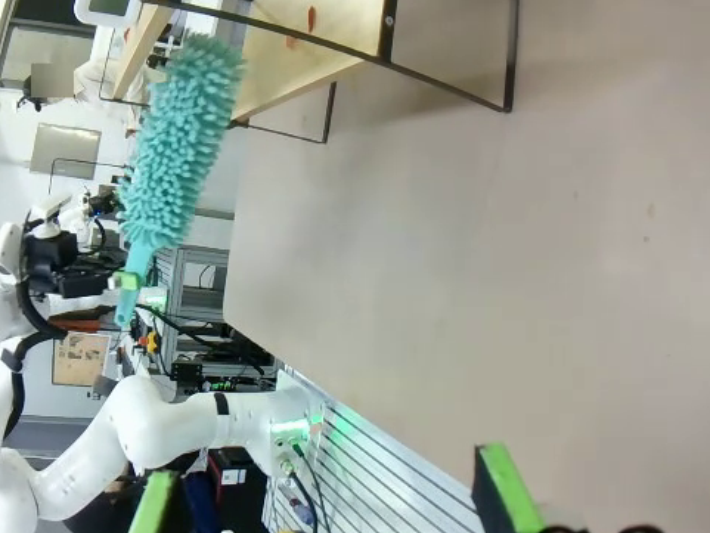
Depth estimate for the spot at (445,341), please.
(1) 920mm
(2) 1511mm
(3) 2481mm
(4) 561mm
(4) 561mm
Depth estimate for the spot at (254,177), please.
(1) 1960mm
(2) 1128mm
(2) 1128mm
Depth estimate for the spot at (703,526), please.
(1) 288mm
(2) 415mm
(1) 288mm
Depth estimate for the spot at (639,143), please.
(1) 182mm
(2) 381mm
(2) 381mm
